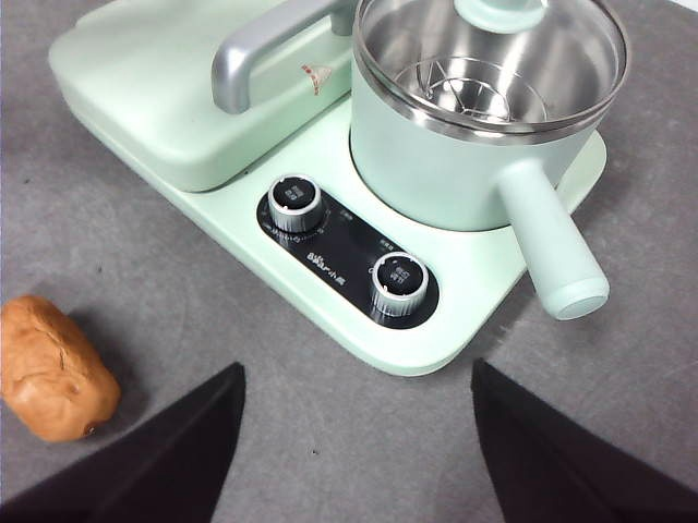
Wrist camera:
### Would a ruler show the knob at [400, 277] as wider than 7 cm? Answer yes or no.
No.

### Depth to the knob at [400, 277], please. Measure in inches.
Approx. 11.1 in.

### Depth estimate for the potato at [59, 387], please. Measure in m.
Approx. 0.273 m.

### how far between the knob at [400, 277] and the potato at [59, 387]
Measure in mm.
Approx. 199 mm.

